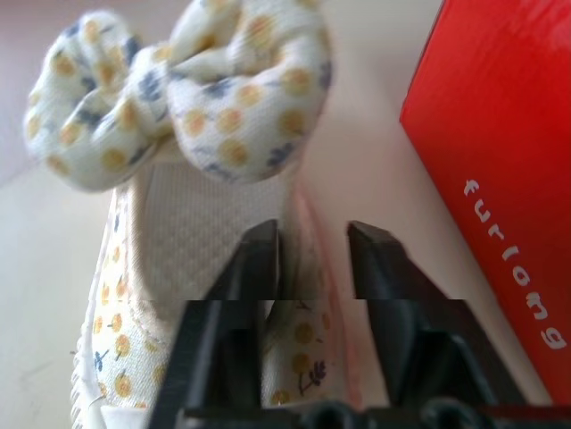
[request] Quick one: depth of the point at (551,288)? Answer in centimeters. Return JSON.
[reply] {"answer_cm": 10.3}
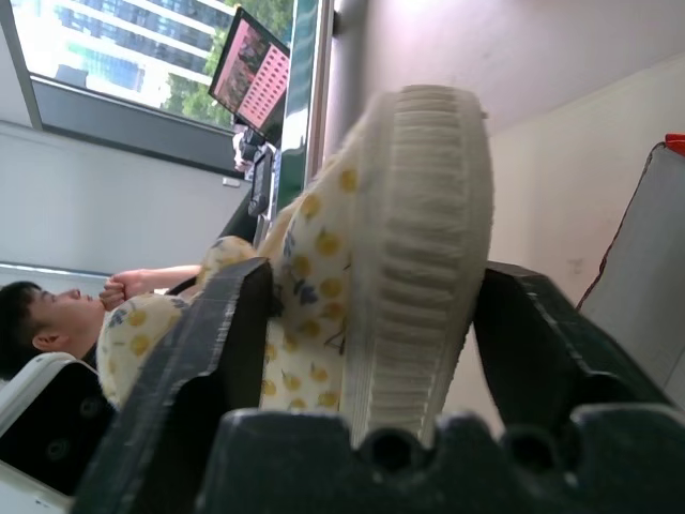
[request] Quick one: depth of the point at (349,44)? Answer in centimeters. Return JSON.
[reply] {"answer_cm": 56.5}
